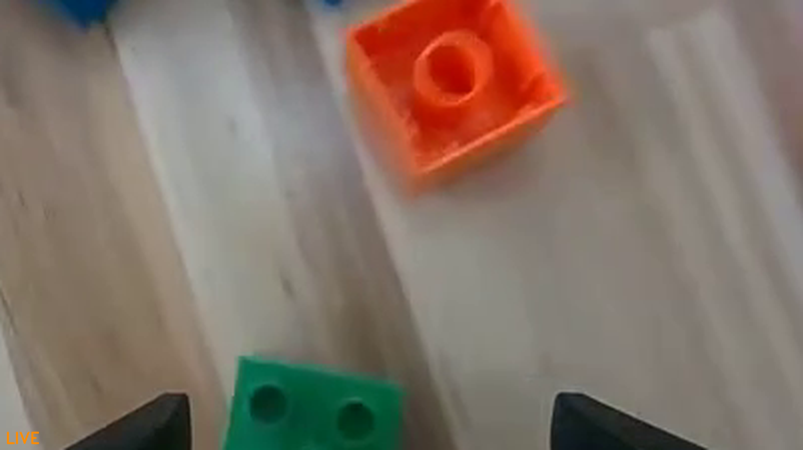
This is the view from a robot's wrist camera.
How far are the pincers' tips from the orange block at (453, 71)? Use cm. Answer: 7.1
